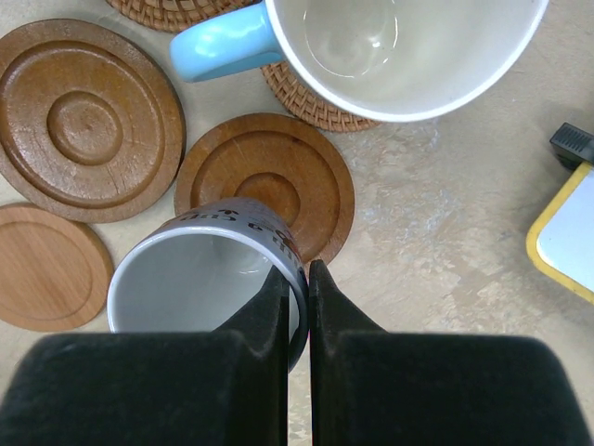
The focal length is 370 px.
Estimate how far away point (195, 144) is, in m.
0.208
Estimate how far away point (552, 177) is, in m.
0.238
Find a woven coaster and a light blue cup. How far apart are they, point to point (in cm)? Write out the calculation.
Woven coaster: pixel (295, 97), depth ≈ 20.7 cm
Light blue cup: pixel (393, 60), depth ≈ 19.3 cm
Gap in the image plane ≈ 5.4 cm
Depth gap = 20.7 − 19.3 = 1.4 cm
Total distance = √(gap in the image plane² + depth gap²) = √(5.4² + 1.4²) = 5.6 cm
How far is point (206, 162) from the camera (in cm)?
21.2
